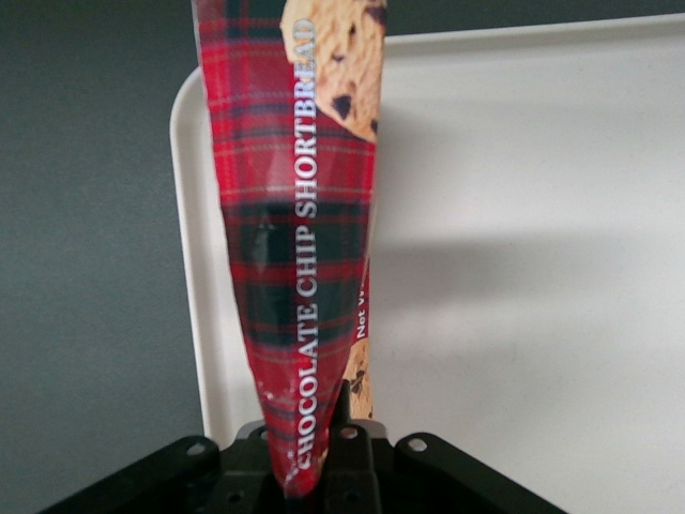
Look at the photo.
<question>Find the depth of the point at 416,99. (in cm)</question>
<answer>~18.9 centimeters</answer>
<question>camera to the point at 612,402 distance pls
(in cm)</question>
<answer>~20.2 centimeters</answer>
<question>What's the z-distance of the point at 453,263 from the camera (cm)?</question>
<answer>~19.6 centimeters</answer>
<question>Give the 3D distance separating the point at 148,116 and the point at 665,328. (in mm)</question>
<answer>~265 millimeters</answer>
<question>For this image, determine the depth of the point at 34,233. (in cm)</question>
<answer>~19.8 centimeters</answer>
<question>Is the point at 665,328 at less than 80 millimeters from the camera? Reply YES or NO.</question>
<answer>NO</answer>
